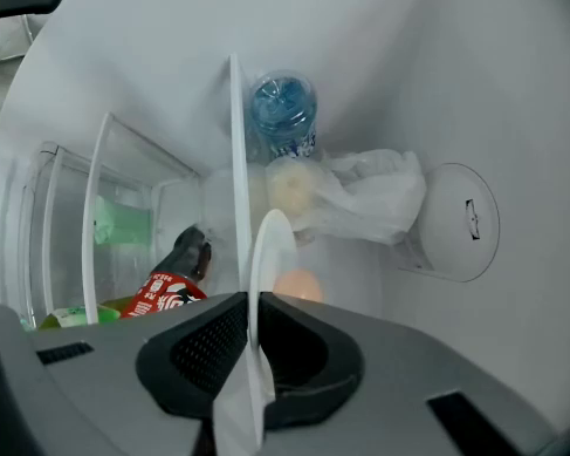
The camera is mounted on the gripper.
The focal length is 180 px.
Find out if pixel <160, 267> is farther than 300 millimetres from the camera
no
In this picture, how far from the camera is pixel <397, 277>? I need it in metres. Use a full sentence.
Relative to the camera, pixel <397, 277> sits at a depth of 0.293 metres.
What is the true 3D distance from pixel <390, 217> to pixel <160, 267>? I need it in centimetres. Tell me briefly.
Straight-line distance, pixel <390, 217> to pixel <160, 267>: 29.7 centimetres.
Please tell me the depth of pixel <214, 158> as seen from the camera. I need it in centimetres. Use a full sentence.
The camera is separated from pixel <214, 158> by 34.7 centimetres.
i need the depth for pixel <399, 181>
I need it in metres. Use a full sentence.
In camera coordinates, pixel <399, 181> has a depth of 0.177 metres.
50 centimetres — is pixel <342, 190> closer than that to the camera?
yes
